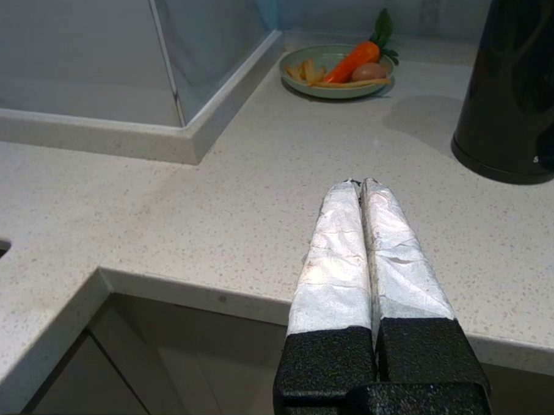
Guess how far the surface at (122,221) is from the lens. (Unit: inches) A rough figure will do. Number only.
17
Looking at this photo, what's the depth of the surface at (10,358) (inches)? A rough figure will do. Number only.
13
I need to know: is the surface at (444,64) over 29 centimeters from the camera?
yes
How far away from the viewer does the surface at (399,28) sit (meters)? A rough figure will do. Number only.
0.72
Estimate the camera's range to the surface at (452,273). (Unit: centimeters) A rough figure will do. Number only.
35
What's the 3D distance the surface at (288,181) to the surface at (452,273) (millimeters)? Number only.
213
